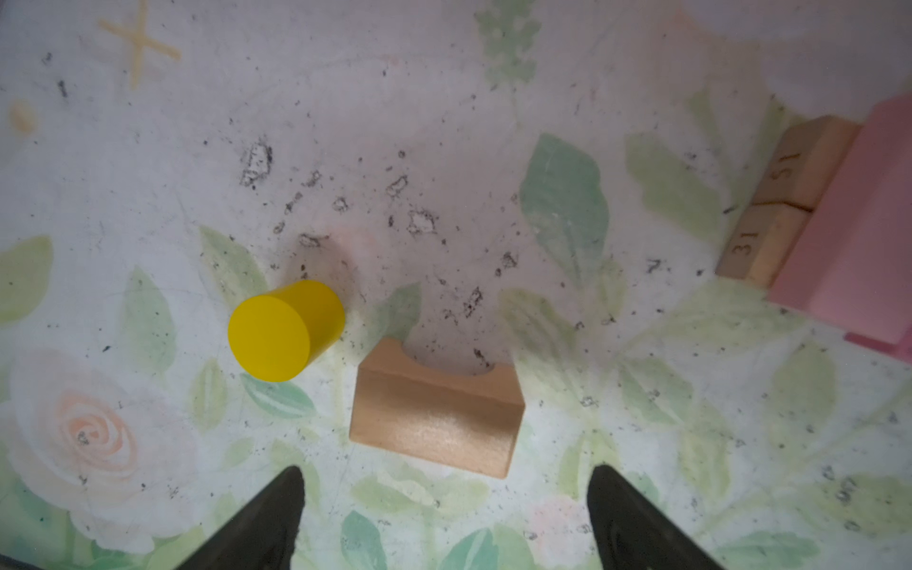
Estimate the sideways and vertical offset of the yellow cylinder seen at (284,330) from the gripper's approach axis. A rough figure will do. left: 5 cm, then up: 3 cm
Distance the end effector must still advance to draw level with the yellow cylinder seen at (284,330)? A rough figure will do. 3 cm
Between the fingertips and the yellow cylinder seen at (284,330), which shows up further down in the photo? the fingertips
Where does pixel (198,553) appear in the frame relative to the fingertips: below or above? below
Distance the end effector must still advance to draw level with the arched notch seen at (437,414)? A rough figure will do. 2 cm
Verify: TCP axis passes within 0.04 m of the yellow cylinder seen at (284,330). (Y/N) N
